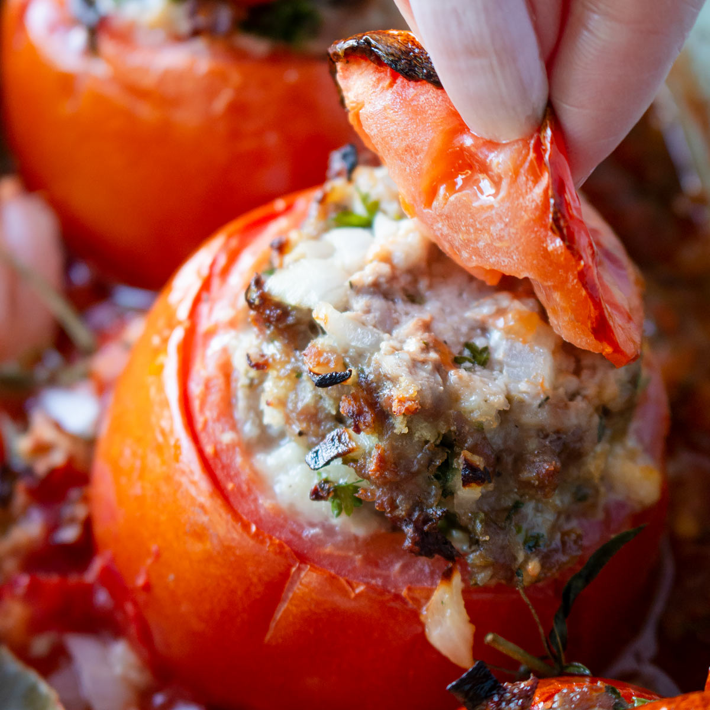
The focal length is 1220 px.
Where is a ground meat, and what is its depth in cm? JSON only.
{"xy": [430, 394], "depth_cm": 13.8}
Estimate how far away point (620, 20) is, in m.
0.12
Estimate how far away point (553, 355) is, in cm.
14.5
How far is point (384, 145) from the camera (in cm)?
14.2
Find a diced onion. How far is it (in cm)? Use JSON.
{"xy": [449, 621], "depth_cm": 14.3}
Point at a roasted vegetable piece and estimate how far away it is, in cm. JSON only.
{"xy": [492, 195], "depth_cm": 13.2}
